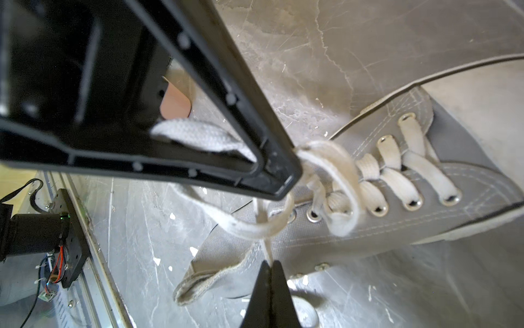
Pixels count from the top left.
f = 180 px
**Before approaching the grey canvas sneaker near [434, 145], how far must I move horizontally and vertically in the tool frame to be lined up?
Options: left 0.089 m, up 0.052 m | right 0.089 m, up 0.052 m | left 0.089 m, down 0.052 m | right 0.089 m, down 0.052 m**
right 0.089 m, up 0.052 m

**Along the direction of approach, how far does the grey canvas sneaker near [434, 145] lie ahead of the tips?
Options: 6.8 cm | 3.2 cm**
3.2 cm

